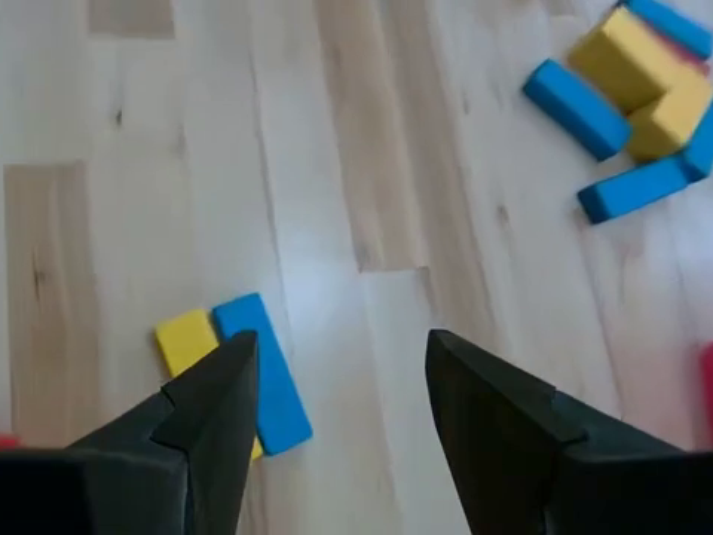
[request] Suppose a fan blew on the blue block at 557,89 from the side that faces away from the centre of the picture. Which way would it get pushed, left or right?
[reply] left
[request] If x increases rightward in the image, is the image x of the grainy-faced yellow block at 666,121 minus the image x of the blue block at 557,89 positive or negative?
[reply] positive
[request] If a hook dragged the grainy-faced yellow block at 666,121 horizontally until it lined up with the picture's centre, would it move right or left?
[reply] left
